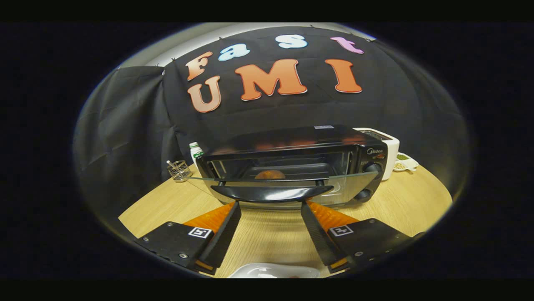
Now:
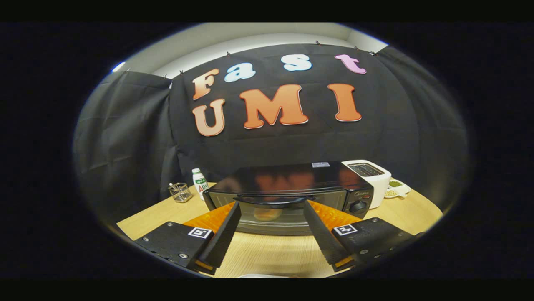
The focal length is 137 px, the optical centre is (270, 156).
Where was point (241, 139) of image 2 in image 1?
[239, 112]
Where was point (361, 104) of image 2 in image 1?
[361, 78]
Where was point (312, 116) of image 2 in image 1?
[311, 87]
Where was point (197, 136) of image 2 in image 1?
[193, 113]
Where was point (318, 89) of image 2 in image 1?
[316, 63]
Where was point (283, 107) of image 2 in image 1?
[280, 78]
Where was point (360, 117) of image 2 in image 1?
[360, 90]
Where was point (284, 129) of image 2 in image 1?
[283, 99]
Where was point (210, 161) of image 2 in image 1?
[209, 136]
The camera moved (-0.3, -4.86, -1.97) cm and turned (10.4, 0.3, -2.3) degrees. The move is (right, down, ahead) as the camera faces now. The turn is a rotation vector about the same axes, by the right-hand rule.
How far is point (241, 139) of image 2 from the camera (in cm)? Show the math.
In image 1: (239, 112)
Lens distortion: too large to triangulate
Depth by eye ~ 93.0 cm
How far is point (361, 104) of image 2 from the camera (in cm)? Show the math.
In image 1: (361, 78)
Lens distortion: too large to triangulate
Depth by eye ~ 67.1 cm
